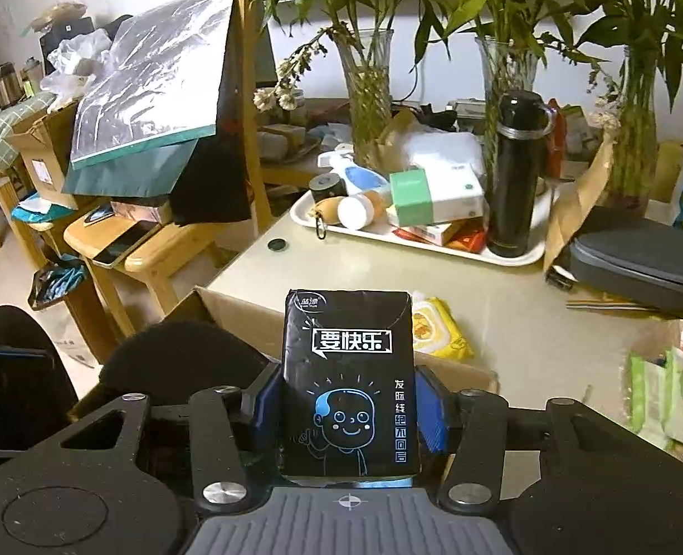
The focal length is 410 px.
### Is pixel [211, 51] at a shallower depth than pixel [497, 302]? (yes/no)
no

### From where this photo was taken, how far away is pixel [408, 457]? No need to be exact.
Estimated at 117 millimetres.

### Where along the depth axis is pixel [463, 455], counting from the camera? No need to be exact.
68 millimetres from the camera.

### 2000 millimetres: is pixel [461, 56] farther than that from the camera? (yes/no)
no

### closest to cam between pixel [396, 58] and pixel [224, 470]?
I'd say pixel [224, 470].

